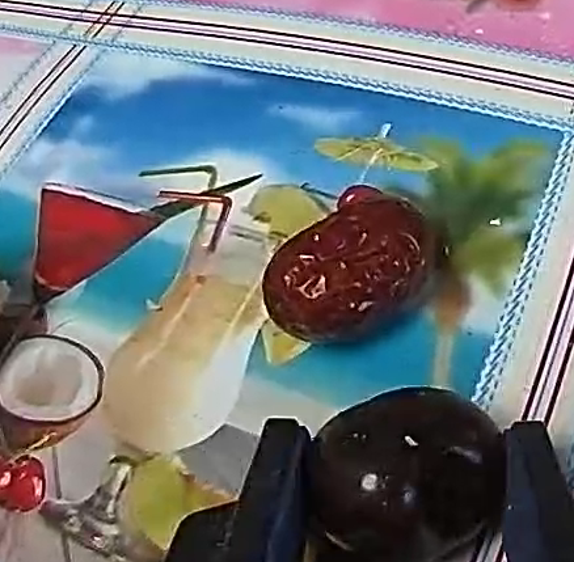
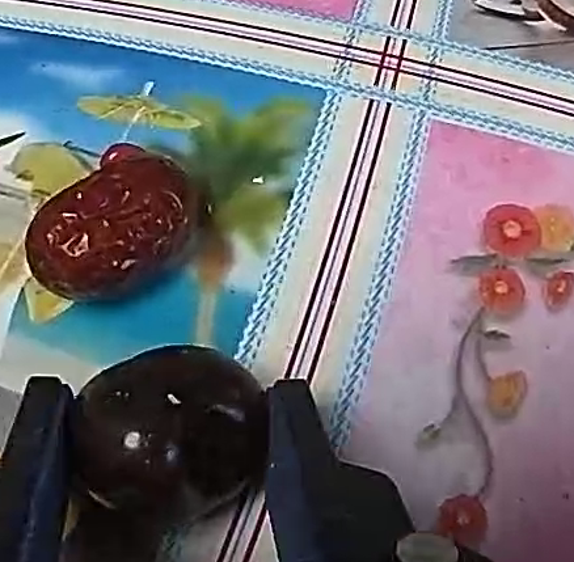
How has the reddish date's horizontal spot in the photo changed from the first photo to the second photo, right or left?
left
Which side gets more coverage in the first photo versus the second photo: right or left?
left
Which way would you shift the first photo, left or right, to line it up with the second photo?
left
